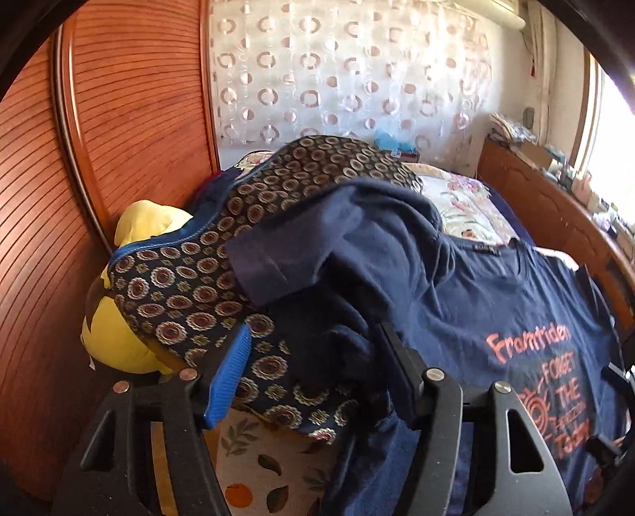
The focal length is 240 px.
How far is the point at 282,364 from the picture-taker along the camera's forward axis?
10.4cm

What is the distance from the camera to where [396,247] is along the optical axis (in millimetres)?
154

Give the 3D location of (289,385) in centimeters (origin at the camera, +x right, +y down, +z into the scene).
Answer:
(-1.0, 5.2, 9.9)

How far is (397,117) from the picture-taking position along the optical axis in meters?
1.593

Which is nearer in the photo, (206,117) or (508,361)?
(508,361)

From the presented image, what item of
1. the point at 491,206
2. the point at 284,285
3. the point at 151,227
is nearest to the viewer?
the point at 284,285

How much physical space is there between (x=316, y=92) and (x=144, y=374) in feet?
6.355

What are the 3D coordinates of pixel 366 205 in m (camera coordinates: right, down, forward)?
(0.039, -0.044, 0.165)

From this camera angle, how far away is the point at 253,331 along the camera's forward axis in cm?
11.4

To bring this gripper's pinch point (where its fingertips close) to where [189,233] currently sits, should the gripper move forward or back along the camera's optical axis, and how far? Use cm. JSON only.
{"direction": "forward", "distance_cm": 4.2}

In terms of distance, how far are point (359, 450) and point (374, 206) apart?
0.161 metres

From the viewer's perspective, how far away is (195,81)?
676 millimetres

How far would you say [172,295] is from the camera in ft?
0.412

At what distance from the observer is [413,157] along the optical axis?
1.631 metres

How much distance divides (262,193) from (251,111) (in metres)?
1.902

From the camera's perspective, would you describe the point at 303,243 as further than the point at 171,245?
No

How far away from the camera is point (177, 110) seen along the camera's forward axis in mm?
625

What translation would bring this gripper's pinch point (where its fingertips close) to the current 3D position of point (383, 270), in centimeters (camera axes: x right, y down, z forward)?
(4.1, -3.3, 0.3)

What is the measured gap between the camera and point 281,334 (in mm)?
113

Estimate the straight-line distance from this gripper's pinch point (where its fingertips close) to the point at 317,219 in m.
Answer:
0.061

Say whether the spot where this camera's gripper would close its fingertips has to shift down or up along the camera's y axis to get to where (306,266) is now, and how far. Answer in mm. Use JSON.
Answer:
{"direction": "up", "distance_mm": 35}

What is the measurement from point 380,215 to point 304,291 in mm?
83

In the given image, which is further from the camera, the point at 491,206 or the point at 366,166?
the point at 491,206

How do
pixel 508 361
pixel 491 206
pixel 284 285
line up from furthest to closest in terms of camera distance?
pixel 491 206 > pixel 508 361 > pixel 284 285

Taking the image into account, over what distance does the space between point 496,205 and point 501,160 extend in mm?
889

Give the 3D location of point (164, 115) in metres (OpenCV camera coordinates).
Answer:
(-0.470, -0.483, 0.561)

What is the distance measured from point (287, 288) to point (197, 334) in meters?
0.054
